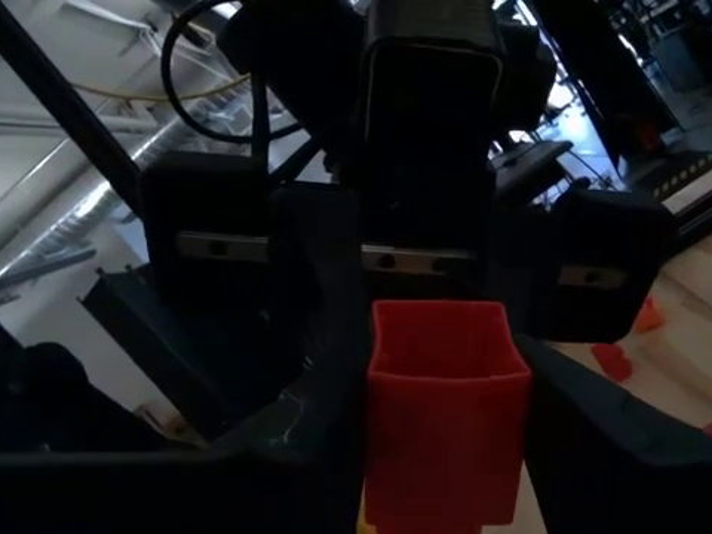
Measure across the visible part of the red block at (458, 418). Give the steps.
Actual span ≈ 2.8 cm
Opposite edges: (368, 416), (524, 420)
Apparent span = sqrt((524 - 368)^2 + (420 - 416)^2) = 156 px
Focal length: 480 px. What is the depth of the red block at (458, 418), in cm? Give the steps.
Depth = focal length * actual span / apparent span = 480 * 2.8 / 156 = 8.6 cm
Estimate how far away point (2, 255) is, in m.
4.18
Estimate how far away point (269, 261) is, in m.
0.17
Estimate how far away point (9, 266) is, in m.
4.19
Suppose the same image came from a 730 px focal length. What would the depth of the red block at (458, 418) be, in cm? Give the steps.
Depth = focal length * actual span / apparent span = 730 * 2.8 / 156 = 13.1 cm
